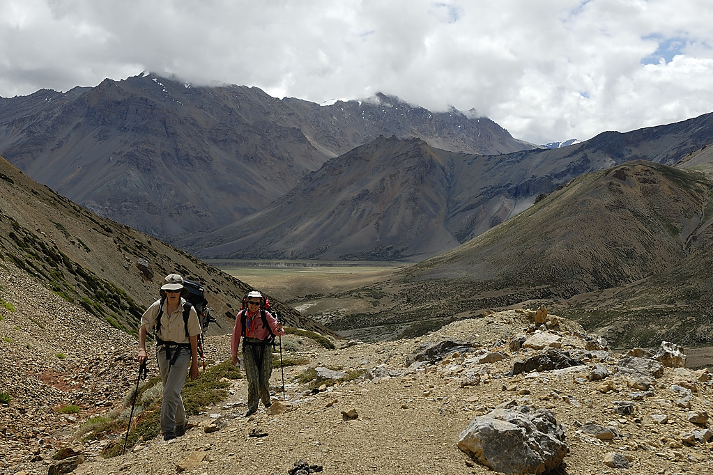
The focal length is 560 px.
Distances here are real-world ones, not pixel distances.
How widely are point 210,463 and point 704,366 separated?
5959 cm

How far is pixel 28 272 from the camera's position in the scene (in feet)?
82.7

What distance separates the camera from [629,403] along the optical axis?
10344 millimetres

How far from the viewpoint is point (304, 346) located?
73.4ft

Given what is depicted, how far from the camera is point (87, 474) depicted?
923cm

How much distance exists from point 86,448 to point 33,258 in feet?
71.9

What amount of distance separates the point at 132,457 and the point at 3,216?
30.5 meters

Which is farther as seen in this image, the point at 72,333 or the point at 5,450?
the point at 72,333

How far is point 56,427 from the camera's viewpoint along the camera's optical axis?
13.1 metres

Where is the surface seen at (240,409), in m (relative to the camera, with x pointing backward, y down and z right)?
(-12.84, 3.98, -2.67)

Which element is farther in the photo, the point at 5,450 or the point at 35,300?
the point at 35,300

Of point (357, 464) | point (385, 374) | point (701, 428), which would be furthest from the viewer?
point (385, 374)

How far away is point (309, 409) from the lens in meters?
10.8

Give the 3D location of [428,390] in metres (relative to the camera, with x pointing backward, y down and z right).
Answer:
(-11.46, 3.15, 1.48)

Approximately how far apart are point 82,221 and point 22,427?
4292cm

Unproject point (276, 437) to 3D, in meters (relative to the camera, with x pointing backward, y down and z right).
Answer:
(-9.15, 3.30, -1.32)

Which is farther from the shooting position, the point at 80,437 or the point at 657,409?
the point at 80,437

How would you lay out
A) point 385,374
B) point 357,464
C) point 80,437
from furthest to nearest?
point 385,374 → point 80,437 → point 357,464

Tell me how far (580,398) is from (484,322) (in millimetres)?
10342

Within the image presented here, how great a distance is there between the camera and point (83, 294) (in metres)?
29.6

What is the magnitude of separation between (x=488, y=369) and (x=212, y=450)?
677 centimetres

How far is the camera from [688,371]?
1291cm

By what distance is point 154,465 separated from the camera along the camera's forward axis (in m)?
8.92
